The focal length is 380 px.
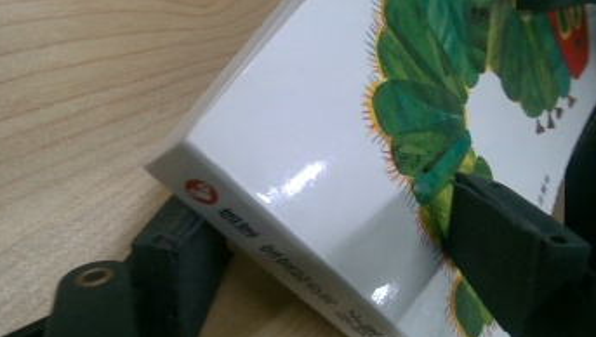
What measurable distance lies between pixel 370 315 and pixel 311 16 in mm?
66

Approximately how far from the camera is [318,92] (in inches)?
3.16

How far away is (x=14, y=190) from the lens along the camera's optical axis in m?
0.087

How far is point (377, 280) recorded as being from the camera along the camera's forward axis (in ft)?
0.267

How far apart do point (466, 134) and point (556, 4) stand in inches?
2.62

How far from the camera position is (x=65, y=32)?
116 millimetres

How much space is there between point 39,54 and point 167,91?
0.036 m

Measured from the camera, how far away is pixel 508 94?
0.137 meters

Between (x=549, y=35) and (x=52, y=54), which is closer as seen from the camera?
(x=52, y=54)

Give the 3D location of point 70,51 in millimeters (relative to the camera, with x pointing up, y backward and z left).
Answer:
(35, -114, 69)

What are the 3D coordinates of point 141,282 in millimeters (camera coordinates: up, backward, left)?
(-20, -66, 28)

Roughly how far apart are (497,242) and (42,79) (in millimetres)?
122

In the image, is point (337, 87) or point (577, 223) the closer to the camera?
point (337, 87)

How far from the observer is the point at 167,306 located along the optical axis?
0.217 feet

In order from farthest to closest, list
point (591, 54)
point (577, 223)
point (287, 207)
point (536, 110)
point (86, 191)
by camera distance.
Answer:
point (577, 223)
point (591, 54)
point (536, 110)
point (86, 191)
point (287, 207)

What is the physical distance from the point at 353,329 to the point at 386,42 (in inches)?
2.76

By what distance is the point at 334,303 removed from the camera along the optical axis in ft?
0.275

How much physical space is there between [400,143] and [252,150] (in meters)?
0.040

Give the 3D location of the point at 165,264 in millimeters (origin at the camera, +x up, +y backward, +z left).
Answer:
(-17, -64, 23)

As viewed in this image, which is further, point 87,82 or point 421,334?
point 87,82

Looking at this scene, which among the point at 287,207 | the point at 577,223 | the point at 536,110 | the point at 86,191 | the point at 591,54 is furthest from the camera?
the point at 577,223

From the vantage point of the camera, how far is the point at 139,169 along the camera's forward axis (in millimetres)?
107

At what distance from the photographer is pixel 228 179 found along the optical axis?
6.6 cm
